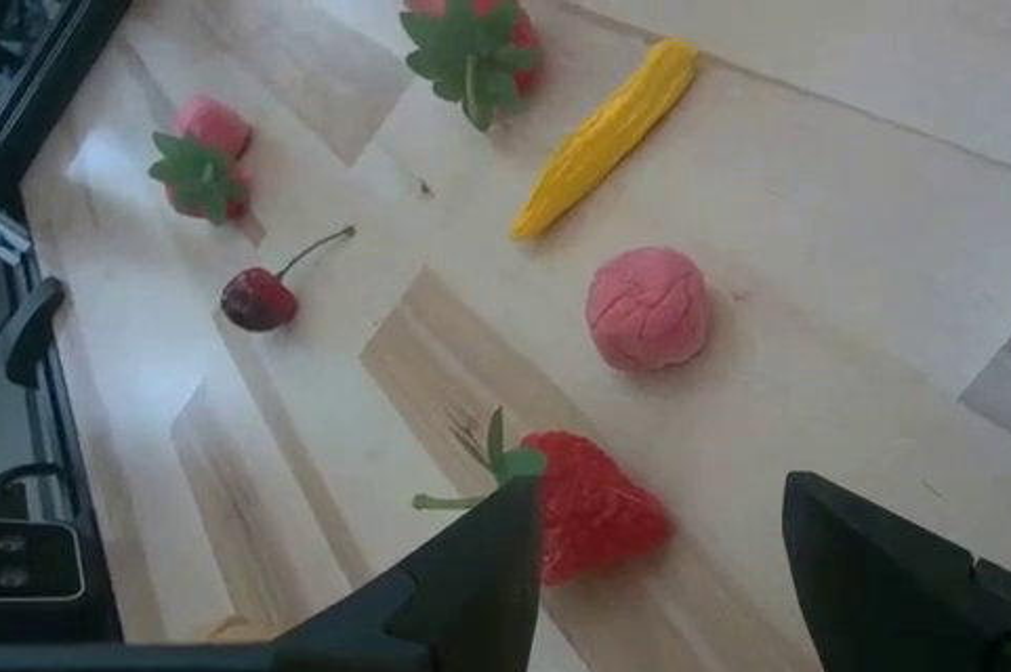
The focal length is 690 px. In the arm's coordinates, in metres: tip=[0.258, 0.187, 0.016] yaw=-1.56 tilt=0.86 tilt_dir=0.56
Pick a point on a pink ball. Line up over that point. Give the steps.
Pink ball: at (648, 309)
Where the gripper would land: (745, 525)
Offset right in the picture ≈ -0.013 m
Offset up in the picture ≈ 0.044 m
Picture right, in the arm's axes = (cos(yaw), sin(yaw)) = (cos(-1.56), sin(-1.56)) = (0.011, -1.000)
Picture up, in the arm's axes = (-sin(yaw), cos(yaw)) = (1.000, 0.011)
Move = offset right × picture right + offset up × picture up = -0.013 × (0.011, -1.000) + 0.044 × (1.000, 0.011) = (0.044, 0.013) m
New position = tip + move = (0.258, 0.187) + (0.044, 0.013) = (0.302, 0.200) m
Distance to move = √(0.044² + 0.013²) = 0.046 m
Already lined up (within 0.02 m)? 0.046 ≥ 0.02, so no
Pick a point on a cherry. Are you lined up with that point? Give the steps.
Cherry: at (261, 299)
Where the gripper would land: (745, 525)
Offset right in the picture ≈ -0.169 m
Offset up in the picture ≈ 0.089 m
Picture right, in the arm's axes = (cos(yaw), sin(yaw)) = (cos(-1.56), sin(-1.56)) = (0.011, -1.000)
Picture up, in the arm's axes = (-sin(yaw), cos(yaw)) = (1.000, 0.011)
Move = offset right × picture right + offset up × picture up = -0.169 × (0.011, -1.000) + 0.089 × (1.000, 0.011) = (0.087, 0.170) m
New position = tip + move = (0.258, 0.187) + (0.087, 0.170) = (0.345, 0.357) m
Distance to move = √(0.087² + 0.170²) = 0.191 m
Lined up (within 0.02 m)? 0.191 ≥ 0.02, so no
